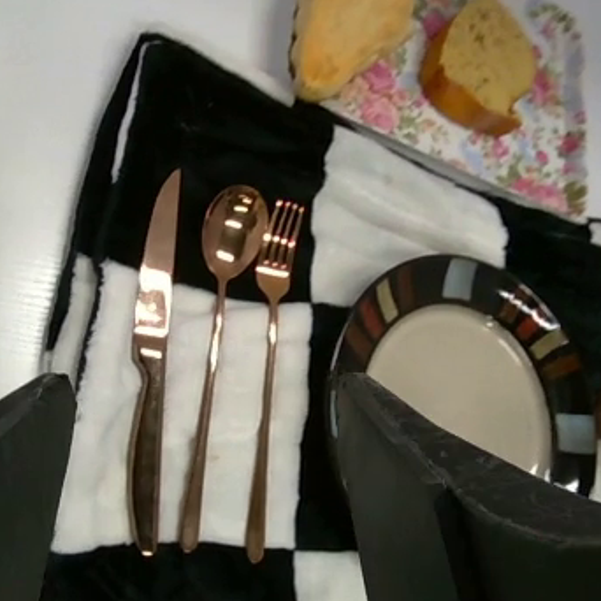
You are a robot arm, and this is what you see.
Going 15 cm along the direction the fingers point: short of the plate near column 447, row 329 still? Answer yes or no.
yes
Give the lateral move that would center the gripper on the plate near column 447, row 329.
15.4 cm to the right
